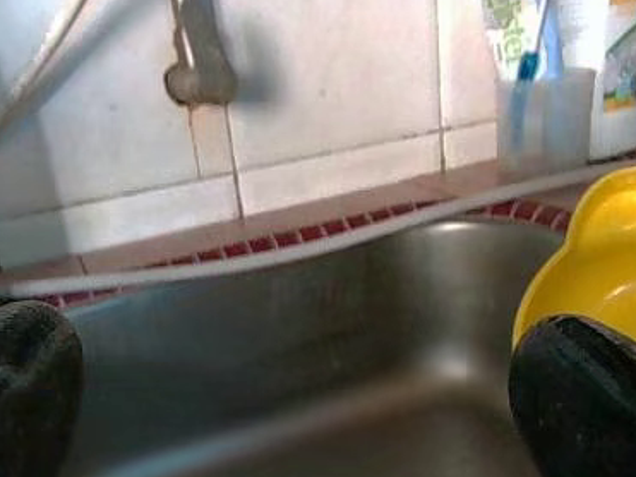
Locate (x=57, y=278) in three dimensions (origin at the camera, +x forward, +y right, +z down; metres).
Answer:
(0.420, -0.163, 0.025)

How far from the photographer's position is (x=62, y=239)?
0.486 metres

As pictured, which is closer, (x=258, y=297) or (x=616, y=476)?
(x=616, y=476)

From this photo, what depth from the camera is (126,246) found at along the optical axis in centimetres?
49.6

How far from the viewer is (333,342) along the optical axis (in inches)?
19.82

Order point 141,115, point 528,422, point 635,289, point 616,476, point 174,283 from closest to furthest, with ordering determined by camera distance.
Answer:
point 616,476 → point 528,422 → point 635,289 → point 174,283 → point 141,115

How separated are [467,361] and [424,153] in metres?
0.183

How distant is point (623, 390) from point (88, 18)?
46.0 centimetres

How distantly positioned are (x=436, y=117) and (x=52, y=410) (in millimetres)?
553

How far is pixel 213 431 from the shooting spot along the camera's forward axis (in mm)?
474

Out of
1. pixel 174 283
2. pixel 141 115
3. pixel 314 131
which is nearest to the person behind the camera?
pixel 174 283

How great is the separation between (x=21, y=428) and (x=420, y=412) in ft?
1.549

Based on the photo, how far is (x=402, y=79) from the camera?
585 millimetres

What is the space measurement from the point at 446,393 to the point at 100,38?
0.357 meters

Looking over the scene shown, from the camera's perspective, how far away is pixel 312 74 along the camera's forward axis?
1.801ft

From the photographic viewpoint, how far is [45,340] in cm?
8.5

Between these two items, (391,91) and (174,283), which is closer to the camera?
(174,283)

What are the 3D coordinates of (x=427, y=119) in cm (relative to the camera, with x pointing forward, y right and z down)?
(60.3, 9.0, -9.9)

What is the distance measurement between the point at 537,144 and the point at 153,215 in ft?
0.938

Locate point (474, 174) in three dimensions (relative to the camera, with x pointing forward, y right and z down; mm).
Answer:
(588, 126, -51)

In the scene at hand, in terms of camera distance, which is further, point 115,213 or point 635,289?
point 115,213

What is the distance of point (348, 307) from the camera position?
50.2 centimetres

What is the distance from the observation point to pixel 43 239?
480 mm
